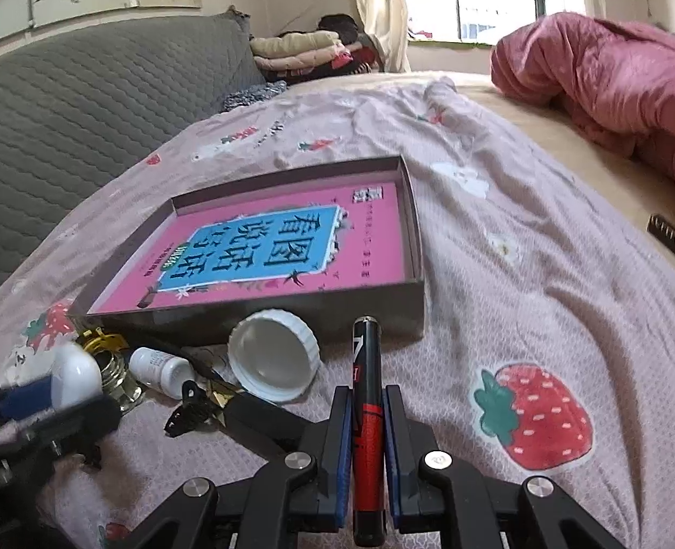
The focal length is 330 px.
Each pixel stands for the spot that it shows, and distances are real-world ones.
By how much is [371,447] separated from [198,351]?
156 millimetres

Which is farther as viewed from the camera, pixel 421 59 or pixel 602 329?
pixel 421 59

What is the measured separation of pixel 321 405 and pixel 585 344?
164 mm

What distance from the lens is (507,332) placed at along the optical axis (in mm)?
162

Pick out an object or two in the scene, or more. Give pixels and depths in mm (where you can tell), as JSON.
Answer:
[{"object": "white cap", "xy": [274, 361], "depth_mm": 176}, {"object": "small white bottle", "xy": [158, 367], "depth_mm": 183}, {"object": "red-and-black marker", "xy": [366, 418], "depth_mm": 97}, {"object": "shallow box", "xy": [354, 309]}]

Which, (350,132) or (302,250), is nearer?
(302,250)

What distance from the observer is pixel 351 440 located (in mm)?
95

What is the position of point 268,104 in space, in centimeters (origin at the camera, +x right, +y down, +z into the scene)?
(-23.0, -54.6, 94.6)

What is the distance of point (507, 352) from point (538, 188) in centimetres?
21.9

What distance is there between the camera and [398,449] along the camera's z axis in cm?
7.9

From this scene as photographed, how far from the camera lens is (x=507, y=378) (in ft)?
0.472

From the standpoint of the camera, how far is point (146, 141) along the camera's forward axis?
90.3 centimetres

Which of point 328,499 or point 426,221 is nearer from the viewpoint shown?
point 328,499

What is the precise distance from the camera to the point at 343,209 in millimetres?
324

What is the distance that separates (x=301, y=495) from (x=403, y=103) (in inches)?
31.07

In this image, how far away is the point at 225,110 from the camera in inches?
51.40

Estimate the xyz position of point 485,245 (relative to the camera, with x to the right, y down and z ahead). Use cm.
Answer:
(11.5, -2.5, 24.1)

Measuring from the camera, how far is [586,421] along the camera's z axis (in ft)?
0.398
